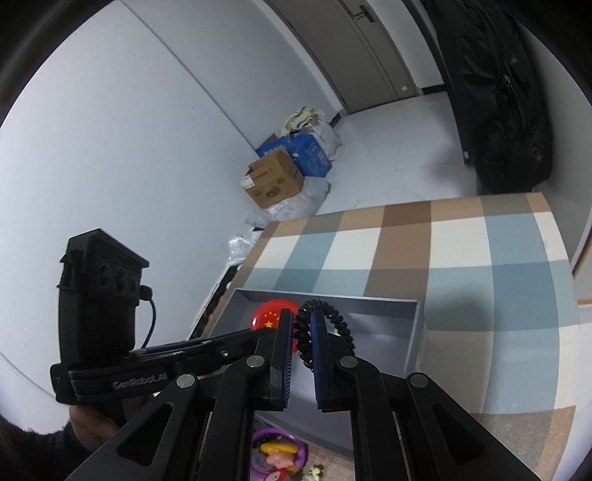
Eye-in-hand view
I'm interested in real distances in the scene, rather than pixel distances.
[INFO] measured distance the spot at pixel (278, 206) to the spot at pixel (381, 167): 607 mm
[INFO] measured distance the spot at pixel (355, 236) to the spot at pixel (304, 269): 76 mm
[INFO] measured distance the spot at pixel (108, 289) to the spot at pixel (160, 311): 932 mm
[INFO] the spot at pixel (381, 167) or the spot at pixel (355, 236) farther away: the spot at pixel (381, 167)
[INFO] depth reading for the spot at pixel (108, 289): 110 mm
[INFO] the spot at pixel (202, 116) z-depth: 978 mm
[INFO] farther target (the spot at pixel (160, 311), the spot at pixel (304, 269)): the spot at pixel (160, 311)
